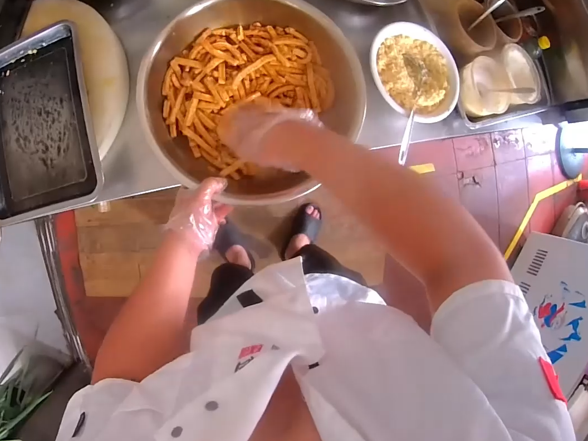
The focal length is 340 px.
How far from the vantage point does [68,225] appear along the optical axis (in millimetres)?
1384

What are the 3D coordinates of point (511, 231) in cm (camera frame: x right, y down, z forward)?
(143.2, 7.7, 189.6)

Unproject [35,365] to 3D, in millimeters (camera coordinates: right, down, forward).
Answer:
(-1247, 762, 1238)

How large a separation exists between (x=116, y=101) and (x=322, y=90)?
0.408 m

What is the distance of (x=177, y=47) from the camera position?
0.574m

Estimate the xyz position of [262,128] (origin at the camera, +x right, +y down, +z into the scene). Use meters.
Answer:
(-0.036, -0.111, 0.403)

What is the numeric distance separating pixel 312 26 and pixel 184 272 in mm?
524

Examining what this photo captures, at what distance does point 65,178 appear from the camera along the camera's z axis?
1.821 feet

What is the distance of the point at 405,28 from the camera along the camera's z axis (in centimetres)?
65.3

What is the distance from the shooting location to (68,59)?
51.8cm

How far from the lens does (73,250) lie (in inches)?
55.38

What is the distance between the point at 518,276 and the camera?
5.709 feet

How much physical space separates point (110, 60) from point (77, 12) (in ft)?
0.503

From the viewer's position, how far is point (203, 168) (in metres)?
0.646

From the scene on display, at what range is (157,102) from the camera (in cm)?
56.7
